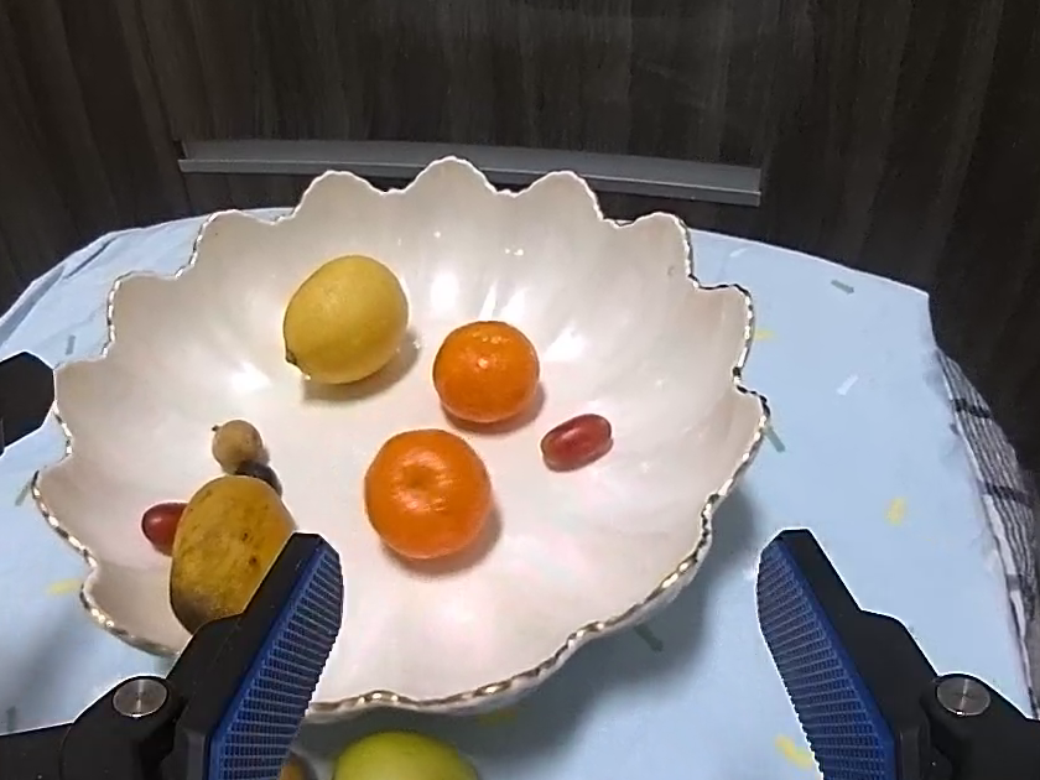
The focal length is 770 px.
Query: If each half of the frame held a separate inventory, which half's inventory, left or right, would contain the yellow-brown mango?
Result: left
Query: For someone facing the lens head-on, which arm, left or right, would have to reach across their body to touch the yellow-brown mango?
Result: left
Query: Would the centre of the photo get closer to the lemon if the lemon were nudged slightly leftward?
Result: no
Query: Treating the image as a 2D array with row 0 at the bottom, is the yellow-brown mango in a lower-numbered row than the lemon?
Result: yes
Query: Viewed upside down, would the lemon look lower in the photo than the yellow-brown mango?
Result: yes
